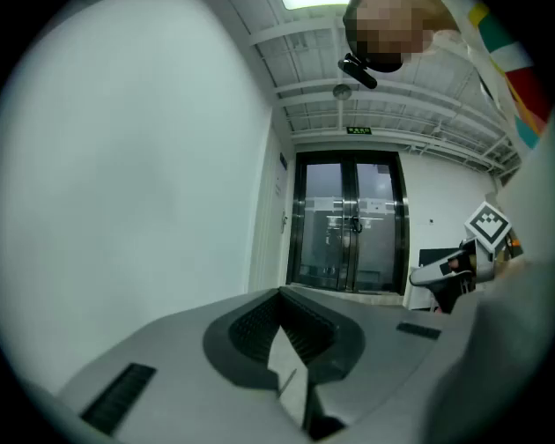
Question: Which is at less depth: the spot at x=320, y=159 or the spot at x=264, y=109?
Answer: The spot at x=264, y=109

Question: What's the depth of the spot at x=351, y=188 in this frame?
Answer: 2.292 m

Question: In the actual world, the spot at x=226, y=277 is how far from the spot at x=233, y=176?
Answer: 0.623 m

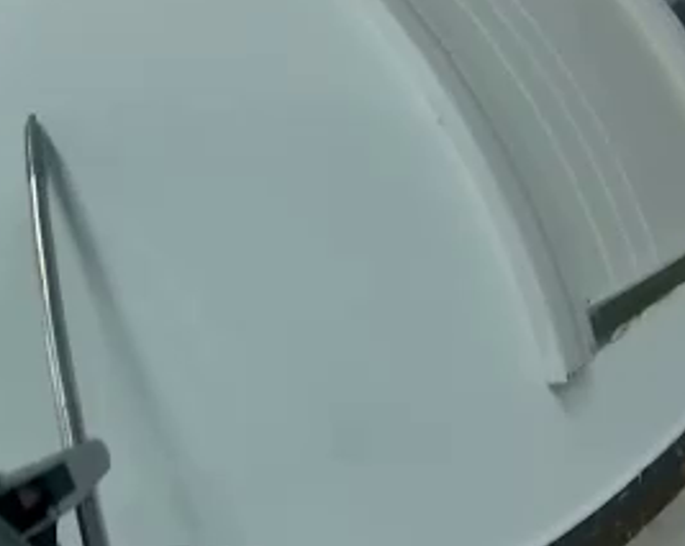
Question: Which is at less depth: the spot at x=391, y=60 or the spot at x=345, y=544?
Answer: The spot at x=345, y=544

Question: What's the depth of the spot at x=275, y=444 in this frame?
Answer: 0.365 m

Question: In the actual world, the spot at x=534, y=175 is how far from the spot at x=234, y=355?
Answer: 0.538 m

